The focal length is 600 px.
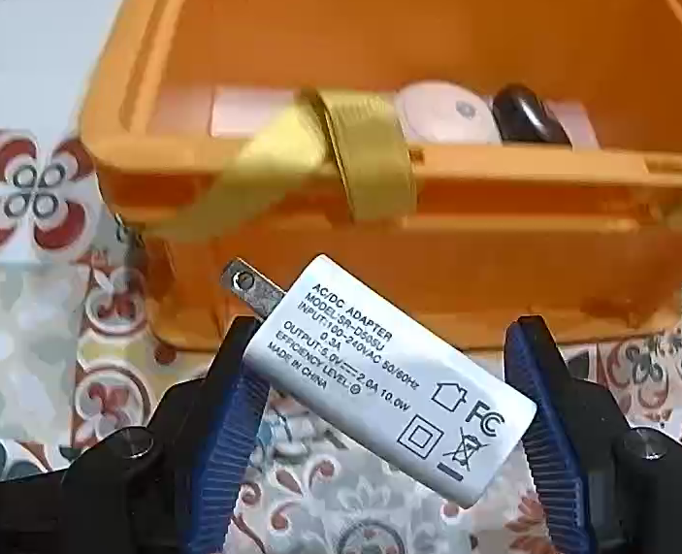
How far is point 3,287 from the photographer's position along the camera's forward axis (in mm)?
293

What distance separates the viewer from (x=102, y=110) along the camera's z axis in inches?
6.77

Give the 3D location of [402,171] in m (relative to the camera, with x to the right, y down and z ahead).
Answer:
(0.017, -0.030, 0.168)

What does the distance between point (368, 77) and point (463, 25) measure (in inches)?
2.70

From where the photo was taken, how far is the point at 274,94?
0.361 meters

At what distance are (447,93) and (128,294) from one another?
211 millimetres

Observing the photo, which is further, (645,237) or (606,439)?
(645,237)

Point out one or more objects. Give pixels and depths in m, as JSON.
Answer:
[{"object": "white AC adapter", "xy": [383, 375], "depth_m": 0.094}, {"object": "yellow strap", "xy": [359, 152], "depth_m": 0.165}]

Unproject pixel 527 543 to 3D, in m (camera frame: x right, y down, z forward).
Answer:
(0.085, 0.130, 0.256)

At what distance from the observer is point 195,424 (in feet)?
0.283

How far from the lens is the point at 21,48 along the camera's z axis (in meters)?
0.384

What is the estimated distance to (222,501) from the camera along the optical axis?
0.283 feet

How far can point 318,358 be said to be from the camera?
0.312ft

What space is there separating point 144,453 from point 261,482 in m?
0.196

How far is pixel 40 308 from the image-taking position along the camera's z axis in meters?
0.291

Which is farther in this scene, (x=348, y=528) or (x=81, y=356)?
(x=81, y=356)

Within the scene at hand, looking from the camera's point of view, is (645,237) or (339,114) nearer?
(339,114)

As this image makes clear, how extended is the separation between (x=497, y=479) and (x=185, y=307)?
0.169 m
